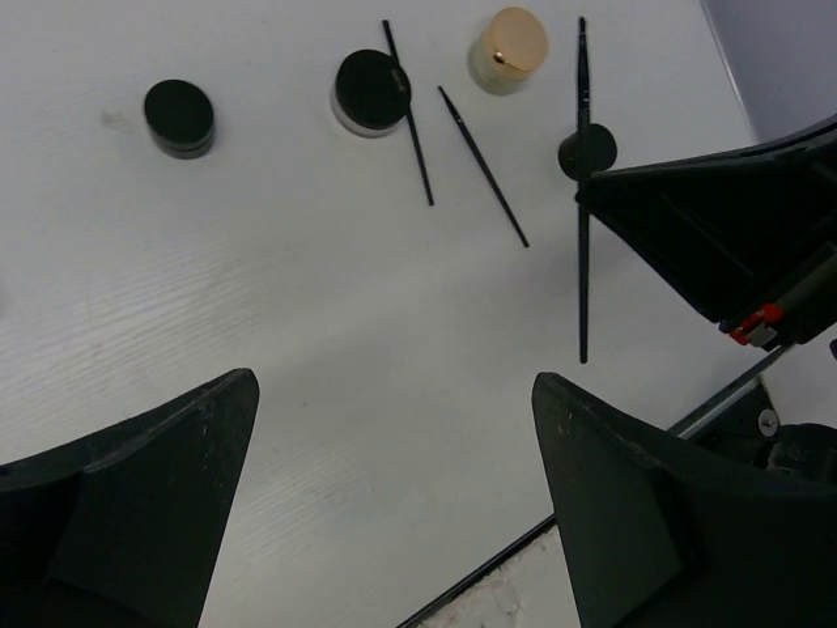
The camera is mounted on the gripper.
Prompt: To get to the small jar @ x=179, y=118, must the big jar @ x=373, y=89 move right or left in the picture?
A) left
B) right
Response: A)

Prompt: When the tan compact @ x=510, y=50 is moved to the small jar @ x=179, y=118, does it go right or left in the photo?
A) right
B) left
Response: B)

